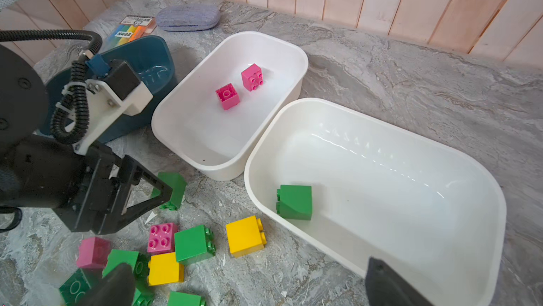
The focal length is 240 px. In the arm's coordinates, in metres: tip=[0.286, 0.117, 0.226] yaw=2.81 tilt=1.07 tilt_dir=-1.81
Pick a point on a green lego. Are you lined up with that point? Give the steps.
Green lego: pixel (195, 247)
Where the gripper would land if it went straight down: (274, 298)
Offset right in the picture ≈ -0.088 m
Offset up in the picture ≈ 0.048 m
Picture right, in the arm's axes = (cos(yaw), sin(yaw)) = (cos(2.81), sin(2.81)) = (-0.946, 0.326)
Picture up, in the arm's axes = (-sin(yaw), cos(yaw)) = (-0.326, -0.946)
Move = offset right · picture right + offset up · picture up = -0.088 · (-0.946, 0.326) + 0.048 · (-0.326, -0.946) = (0.068, -0.074) m
New position = tip + move = (0.286, 0.117) + (0.068, -0.074) = (0.354, 0.043) m
Length of the move = √(0.068² + (-0.074)²) = 0.100 m
Lined up (within 0.02 m)? 0.100 ≥ 0.02, so no
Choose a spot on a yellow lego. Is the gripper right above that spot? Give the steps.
Yellow lego: pixel (247, 240)
Where the gripper would land if it went straight down: (274, 298)
Offset right in the picture ≈ -0.026 m
Offset up in the picture ≈ 0.054 m
Picture right, in the arm's axes = (cos(yaw), sin(yaw)) = (cos(2.81), sin(2.81)) = (-0.946, 0.326)
Picture up, in the arm's axes = (-sin(yaw), cos(yaw)) = (-0.326, -0.946)
Move = offset right · picture right + offset up · picture up = -0.026 · (-0.946, 0.326) + 0.054 · (-0.326, -0.946) = (0.007, -0.060) m
New position = tip + move = (0.286, 0.117) + (0.007, -0.060) = (0.293, 0.057) m
Length of the move = √(0.007² + (-0.060)²) = 0.060 m
Lined up (within 0.02 m)? 0.060 ≥ 0.02, so no
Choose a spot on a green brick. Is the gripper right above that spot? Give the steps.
Green brick: pixel (186, 305)
Where the gripper would land if it went straight down: (274, 298)
Offset right in the picture ≈ -0.100 m
Offset up in the picture ≈ -0.006 m
Picture right, in the arm's axes = (cos(yaw), sin(yaw)) = (cos(2.81), sin(2.81)) = (-0.946, 0.326)
Picture up, in the arm's axes = (-sin(yaw), cos(yaw)) = (-0.326, -0.946)
Move = offset right · picture right + offset up · picture up = -0.100 · (-0.946, 0.326) + (-0.006) · (-0.326, -0.946) = (0.097, -0.027) m
New position = tip + move = (0.286, 0.117) + (0.097, -0.027) = (0.383, 0.090) m
Length of the move = √(0.097² + (-0.027)²) = 0.101 m
Lined up (within 0.02 m)? 0.101 ≥ 0.02, so no
